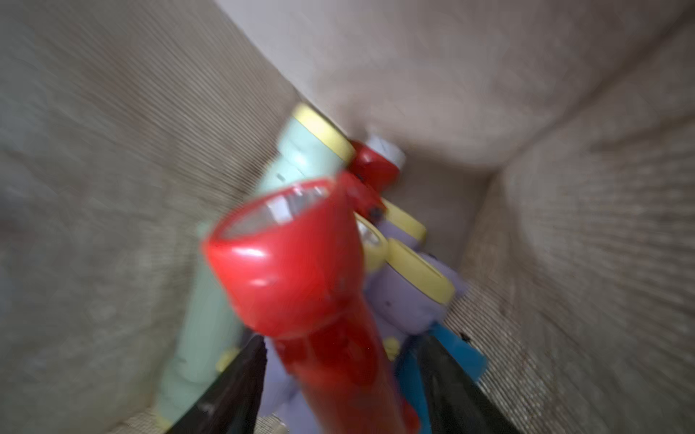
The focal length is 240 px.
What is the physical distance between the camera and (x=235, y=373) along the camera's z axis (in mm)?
73

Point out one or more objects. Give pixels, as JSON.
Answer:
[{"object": "pale green flashlight", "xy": [301, 158]}, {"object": "red flashlight", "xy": [301, 270]}]

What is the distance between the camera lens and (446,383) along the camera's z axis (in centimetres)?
7.4

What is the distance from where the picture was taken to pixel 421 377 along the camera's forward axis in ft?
0.32

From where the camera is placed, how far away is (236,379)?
72 mm

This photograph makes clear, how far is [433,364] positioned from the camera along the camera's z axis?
8.4cm

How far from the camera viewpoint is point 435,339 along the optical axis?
0.09 m

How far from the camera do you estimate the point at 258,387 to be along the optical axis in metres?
0.09
